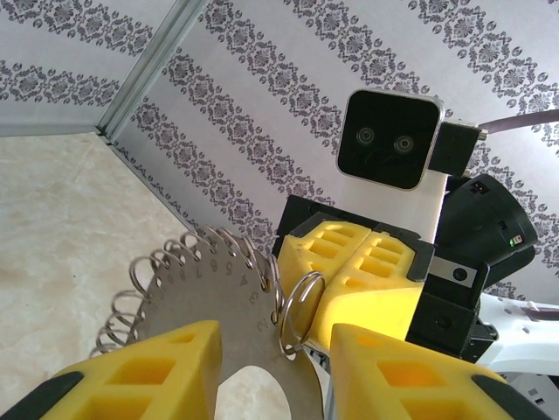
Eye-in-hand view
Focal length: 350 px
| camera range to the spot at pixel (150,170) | 805 mm |
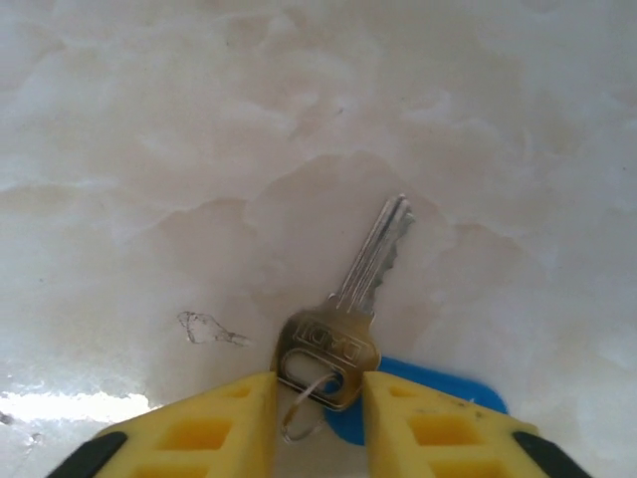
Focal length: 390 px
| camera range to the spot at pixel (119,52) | 82 mm |
